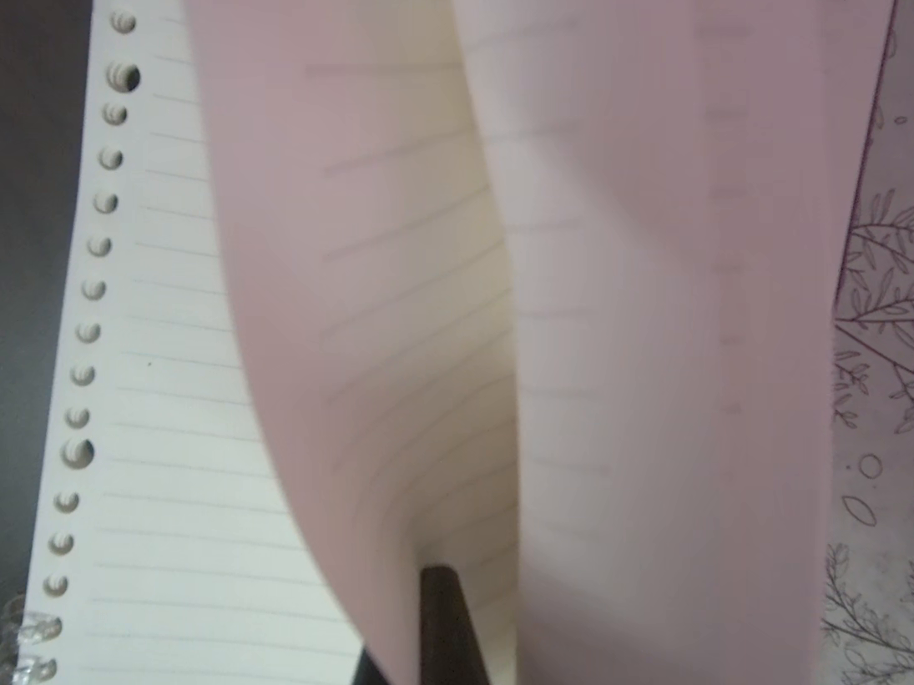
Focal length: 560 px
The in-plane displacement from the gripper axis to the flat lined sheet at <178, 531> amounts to 2.4in to the left and 1.0in down.
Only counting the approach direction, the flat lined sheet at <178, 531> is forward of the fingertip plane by 1.4in.
